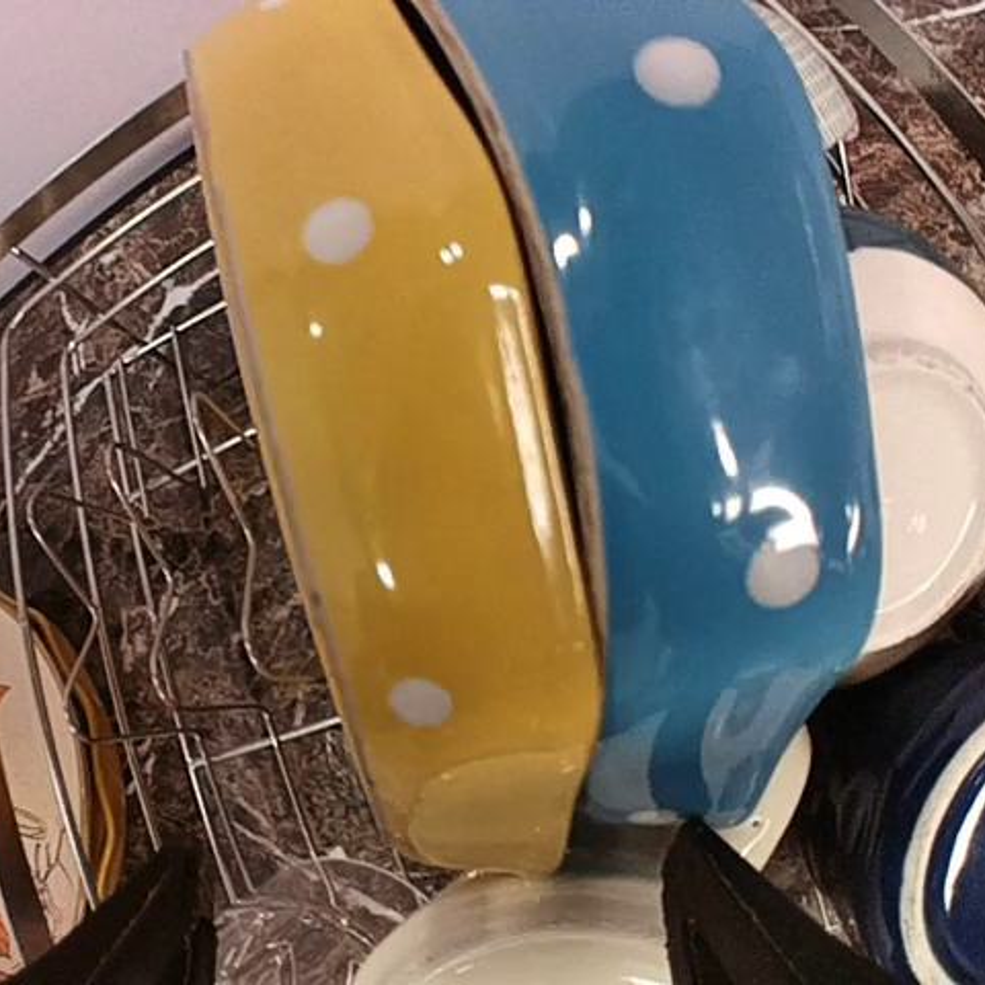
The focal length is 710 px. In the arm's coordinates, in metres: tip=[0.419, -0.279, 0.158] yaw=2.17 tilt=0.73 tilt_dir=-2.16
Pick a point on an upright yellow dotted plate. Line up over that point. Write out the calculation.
Upright yellow dotted plate: pixel (401, 473)
Spot straight below the gripper: (441, 867)
Error right in the image ≈ 0.011 m, after correcting for the viewing angle (in raw pixels, the point is left of the landing spot)
Error up in the image ≈ 0.047 m
Image right, in the arm's axes = (cos(yaw), sin(yaw)) = (cos(2.17), sin(2.17)) = (-0.564, 0.826)
Image up, in the arm's axes = (-sin(yaw), cos(yaw)) = (-0.826, -0.564)
Move = error right × image right + error up × image up = 0.011 × (-0.564, 0.826) + 0.047 × (-0.826, -0.564) = (-0.045, -0.017) m
Target = tip + move = (0.419, -0.279) + (-0.045, -0.017) = (0.374, -0.296) m
Distance to move = √((-0.045)² + (-0.017)²) = 0.048 m
Lined up before moving (within 0.02 m)? 0.048 ≥ 0.02, so no
